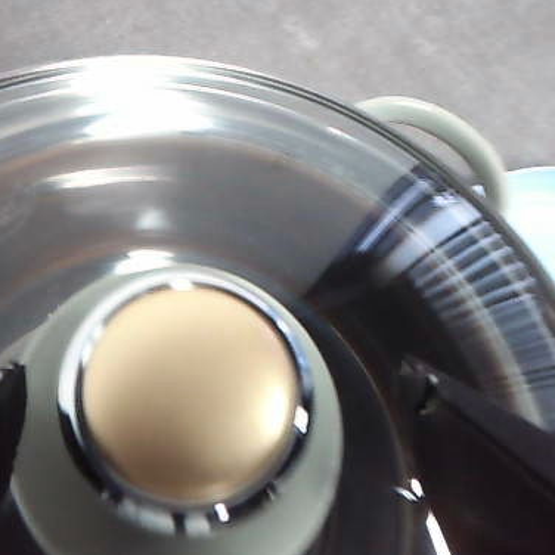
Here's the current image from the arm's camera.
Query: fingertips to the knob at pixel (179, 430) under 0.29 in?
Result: No.
